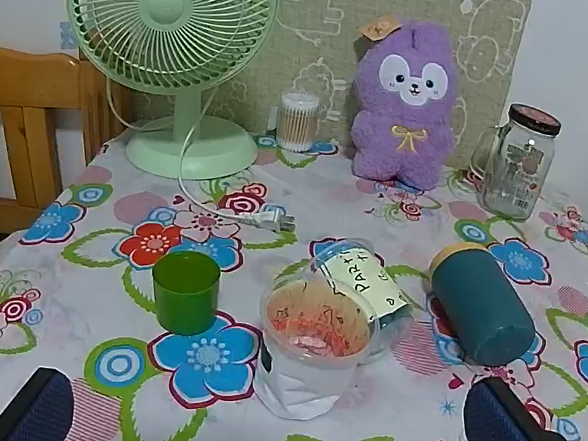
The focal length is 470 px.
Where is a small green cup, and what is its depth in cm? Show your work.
Location: (187, 291)
Endpoints: (186, 251), (186, 335)
Size in the image = 335 − 251 = 84 px
True size ≈ 6.8 cm
Distance from the camera = focal length × true size / size in the image = 470 × 6.8 / 84 = 38.0 cm
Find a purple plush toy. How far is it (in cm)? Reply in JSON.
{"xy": [403, 106], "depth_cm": 56.3}
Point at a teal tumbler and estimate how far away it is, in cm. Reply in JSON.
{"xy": [484, 309], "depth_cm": 34.9}
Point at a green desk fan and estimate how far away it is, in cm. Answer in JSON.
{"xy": [175, 41], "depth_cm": 43.7}
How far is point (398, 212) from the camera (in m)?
0.555
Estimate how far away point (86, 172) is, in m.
0.558
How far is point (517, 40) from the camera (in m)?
0.576
